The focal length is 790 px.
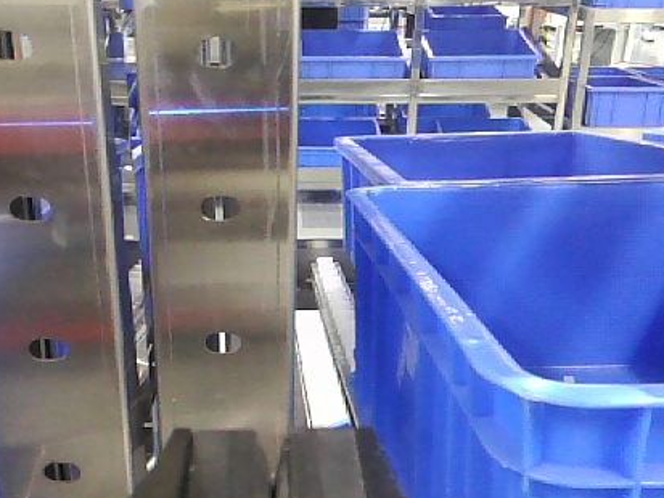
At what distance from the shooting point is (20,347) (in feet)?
0.833

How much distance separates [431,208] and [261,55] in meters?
0.413

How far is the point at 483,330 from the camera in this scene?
303mm

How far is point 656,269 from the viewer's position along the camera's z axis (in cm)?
67.5

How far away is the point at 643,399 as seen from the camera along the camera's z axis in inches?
9.58

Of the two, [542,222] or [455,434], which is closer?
[455,434]

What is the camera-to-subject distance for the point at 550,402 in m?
0.246

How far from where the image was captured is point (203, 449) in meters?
0.103

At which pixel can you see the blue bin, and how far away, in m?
(566, 436), 0.253 m

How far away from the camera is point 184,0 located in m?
0.223

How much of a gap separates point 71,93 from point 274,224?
73mm

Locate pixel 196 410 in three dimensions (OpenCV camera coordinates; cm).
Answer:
(-4.7, 5.6, 27.1)

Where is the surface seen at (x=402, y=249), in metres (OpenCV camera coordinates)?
(0.038, 0.001, 0.436)

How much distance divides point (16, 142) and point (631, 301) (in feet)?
1.847

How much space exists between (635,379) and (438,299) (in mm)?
378

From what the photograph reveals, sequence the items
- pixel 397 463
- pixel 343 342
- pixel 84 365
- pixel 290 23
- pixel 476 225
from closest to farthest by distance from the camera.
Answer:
pixel 290 23, pixel 84 365, pixel 397 463, pixel 476 225, pixel 343 342

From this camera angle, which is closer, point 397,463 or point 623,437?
point 623,437

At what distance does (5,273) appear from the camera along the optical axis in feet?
0.801
